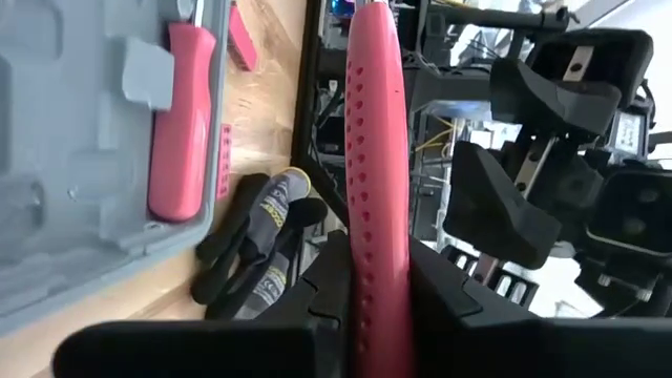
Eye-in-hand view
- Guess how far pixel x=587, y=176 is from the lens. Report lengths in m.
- about 0.192 m
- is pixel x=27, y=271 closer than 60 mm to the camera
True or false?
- false
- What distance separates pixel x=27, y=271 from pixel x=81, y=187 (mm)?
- about 33 mm
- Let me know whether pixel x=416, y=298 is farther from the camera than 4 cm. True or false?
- true
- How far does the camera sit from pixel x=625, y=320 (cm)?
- about 3.6 cm
